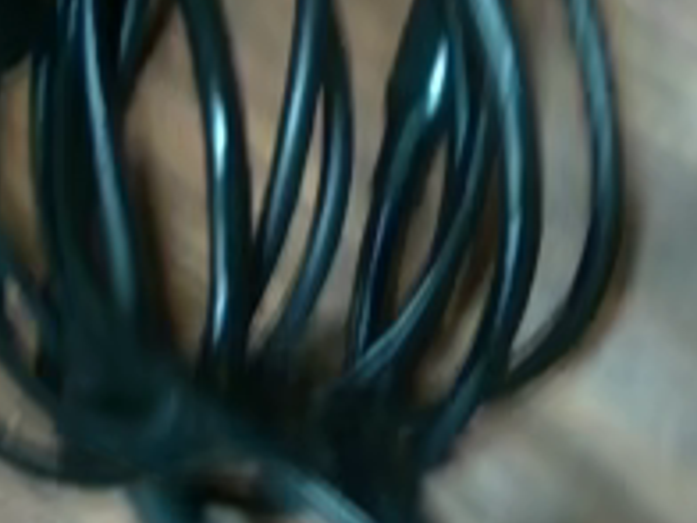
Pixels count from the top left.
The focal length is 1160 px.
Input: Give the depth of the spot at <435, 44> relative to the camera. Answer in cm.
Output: 16.7 centimeters.
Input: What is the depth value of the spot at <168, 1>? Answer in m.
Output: 0.187 meters.
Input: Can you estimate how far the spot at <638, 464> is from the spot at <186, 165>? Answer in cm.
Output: 8.3 centimeters.
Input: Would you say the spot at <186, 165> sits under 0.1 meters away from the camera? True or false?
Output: False.
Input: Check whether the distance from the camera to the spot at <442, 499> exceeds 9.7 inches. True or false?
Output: False.
